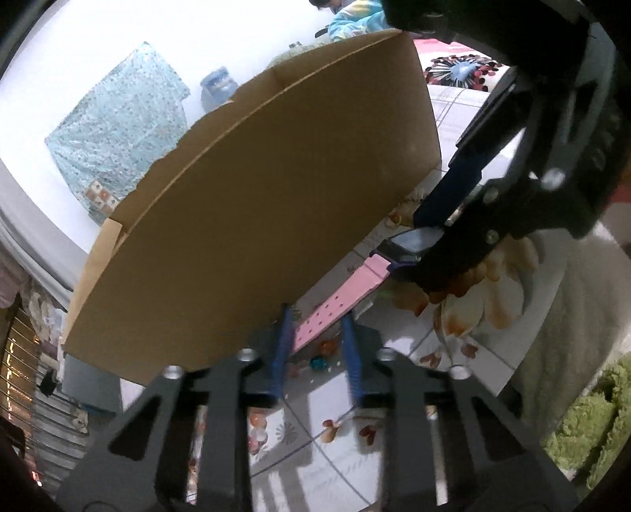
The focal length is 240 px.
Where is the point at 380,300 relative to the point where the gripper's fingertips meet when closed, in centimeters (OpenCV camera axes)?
(3.8, -0.5, 0.8)

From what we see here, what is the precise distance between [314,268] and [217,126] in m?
0.249

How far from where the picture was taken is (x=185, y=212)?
0.094 m

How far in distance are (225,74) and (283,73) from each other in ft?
6.094

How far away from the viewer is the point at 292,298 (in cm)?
16.2

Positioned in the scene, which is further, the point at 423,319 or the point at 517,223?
the point at 423,319

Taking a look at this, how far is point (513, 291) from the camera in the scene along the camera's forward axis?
0.326ft

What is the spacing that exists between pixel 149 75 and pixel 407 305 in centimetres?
230.7

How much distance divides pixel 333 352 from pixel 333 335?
0.010 meters

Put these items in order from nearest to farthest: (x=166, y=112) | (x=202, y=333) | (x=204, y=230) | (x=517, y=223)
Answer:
(x=517, y=223)
(x=204, y=230)
(x=202, y=333)
(x=166, y=112)

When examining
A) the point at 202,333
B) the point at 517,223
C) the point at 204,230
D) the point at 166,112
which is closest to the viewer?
the point at 517,223

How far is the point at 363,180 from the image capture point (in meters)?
0.143

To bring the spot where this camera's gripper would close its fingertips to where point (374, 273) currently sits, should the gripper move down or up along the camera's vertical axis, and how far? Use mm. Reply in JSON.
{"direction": "up", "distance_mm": 24}

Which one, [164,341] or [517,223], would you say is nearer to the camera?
[517,223]

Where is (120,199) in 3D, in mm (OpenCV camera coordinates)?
(-1707, -448, 1545)

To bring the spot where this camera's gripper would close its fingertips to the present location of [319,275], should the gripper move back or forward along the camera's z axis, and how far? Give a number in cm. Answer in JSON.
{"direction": "forward", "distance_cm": 3.5}

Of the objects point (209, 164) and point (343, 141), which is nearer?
point (209, 164)

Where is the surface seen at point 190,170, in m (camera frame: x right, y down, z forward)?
(-0.052, -0.033, 0.086)

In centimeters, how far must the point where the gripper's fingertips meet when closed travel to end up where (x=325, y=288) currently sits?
3.3

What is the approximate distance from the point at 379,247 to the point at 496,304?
7.4cm

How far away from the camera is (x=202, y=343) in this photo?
0.453 feet

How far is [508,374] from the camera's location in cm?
7.9

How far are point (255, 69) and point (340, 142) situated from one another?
2.305 metres

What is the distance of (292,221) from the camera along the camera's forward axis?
0.426 feet

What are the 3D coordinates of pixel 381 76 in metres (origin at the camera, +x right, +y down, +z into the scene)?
(0.037, -0.101, 0.110)

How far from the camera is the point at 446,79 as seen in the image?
23.3 cm

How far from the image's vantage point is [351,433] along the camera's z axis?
10.0 cm
